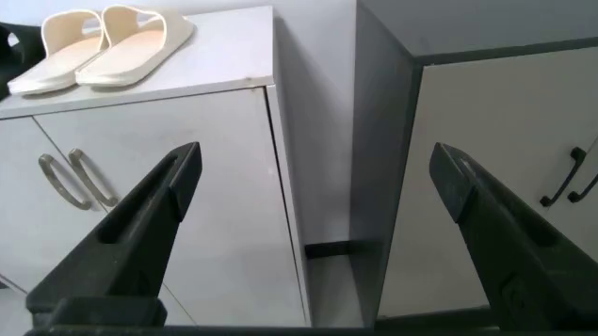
* **camera depth of the point at (231,132):** 16.2 in
* **the point at (530,58) distance from lens:** 13.6 in
* **camera-to-point at (112,136) distance:** 15.7 in
